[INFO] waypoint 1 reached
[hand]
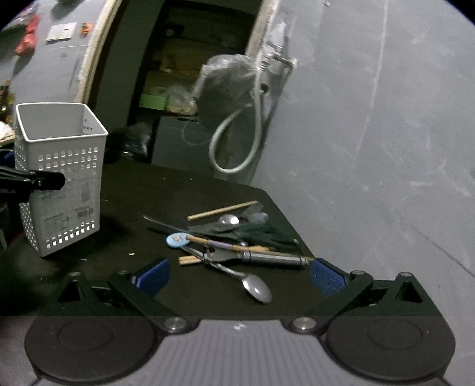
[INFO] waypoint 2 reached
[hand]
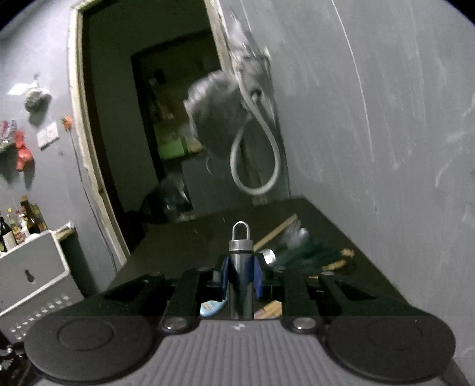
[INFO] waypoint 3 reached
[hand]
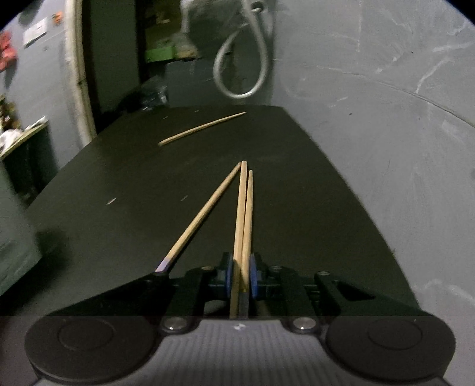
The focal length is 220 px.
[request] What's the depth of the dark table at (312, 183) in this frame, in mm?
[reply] 268
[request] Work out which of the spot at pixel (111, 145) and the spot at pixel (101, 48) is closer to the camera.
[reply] spot at pixel (111, 145)
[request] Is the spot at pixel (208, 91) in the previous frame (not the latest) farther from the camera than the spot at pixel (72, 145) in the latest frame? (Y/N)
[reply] N
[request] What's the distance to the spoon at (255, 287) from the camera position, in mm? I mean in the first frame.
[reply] 245
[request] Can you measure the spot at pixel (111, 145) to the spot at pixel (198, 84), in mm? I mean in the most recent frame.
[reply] 849
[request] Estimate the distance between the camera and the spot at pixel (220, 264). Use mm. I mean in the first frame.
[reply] 286
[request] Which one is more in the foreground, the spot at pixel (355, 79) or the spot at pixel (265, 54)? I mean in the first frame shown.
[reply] spot at pixel (355, 79)
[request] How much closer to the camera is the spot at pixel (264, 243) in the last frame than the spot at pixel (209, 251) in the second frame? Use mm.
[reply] 238
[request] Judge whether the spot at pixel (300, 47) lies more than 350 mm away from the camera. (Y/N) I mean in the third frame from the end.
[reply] Y
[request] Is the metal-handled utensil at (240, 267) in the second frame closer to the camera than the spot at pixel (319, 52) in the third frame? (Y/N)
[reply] Y
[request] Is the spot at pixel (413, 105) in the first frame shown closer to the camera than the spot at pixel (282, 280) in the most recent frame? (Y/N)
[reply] N
